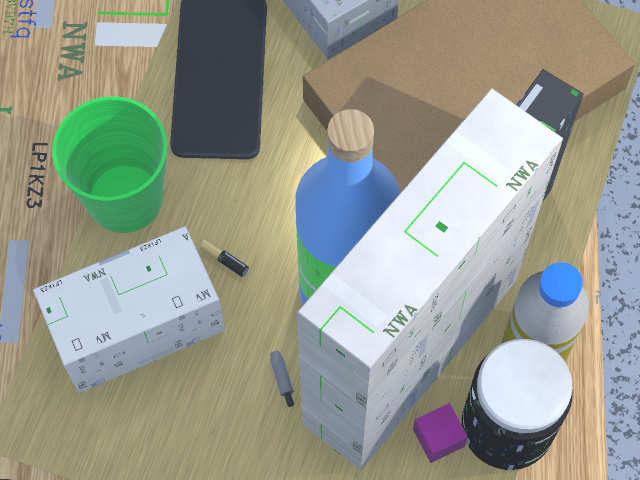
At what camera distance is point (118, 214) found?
4.047ft

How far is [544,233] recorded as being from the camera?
4.230ft

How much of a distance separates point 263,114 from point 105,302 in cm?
24.3

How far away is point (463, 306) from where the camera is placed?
1119 mm

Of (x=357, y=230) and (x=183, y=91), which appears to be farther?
(x=183, y=91)

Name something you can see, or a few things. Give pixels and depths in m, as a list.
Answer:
- battery [224, 257]: 1.271 m
- bottle [550, 308]: 1.121 m

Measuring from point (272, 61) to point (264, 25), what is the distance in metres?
0.03

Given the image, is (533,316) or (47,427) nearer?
(533,316)

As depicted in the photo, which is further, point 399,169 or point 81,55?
point 81,55

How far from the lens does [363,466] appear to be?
1210 mm

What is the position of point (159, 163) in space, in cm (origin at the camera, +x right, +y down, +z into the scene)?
(-13.2, -6.3, 126.0)

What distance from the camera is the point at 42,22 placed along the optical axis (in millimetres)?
1367

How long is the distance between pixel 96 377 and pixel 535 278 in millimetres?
356

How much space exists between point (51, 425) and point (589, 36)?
55.3 centimetres

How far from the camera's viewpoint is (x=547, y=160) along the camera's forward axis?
3.354 ft

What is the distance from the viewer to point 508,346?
112.6 centimetres

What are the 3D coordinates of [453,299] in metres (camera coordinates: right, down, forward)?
(0.092, 0.041, 1.061)

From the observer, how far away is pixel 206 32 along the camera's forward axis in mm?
1352
